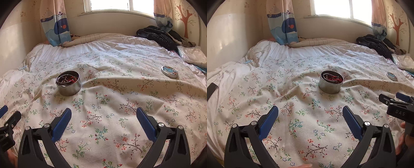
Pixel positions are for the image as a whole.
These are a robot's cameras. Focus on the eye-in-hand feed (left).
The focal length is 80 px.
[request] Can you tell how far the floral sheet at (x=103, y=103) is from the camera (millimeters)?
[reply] approximately 231 millimeters
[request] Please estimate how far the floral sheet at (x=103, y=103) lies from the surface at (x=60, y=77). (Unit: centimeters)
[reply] approximately 20.9 centimeters
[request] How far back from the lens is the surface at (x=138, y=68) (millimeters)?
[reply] approximately 318 millimeters
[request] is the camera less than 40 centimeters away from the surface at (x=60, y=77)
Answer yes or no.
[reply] yes
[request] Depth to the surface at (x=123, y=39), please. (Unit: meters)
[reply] approximately 0.688 meters
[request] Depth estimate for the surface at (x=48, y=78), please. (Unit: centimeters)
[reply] approximately 32.7 centimeters
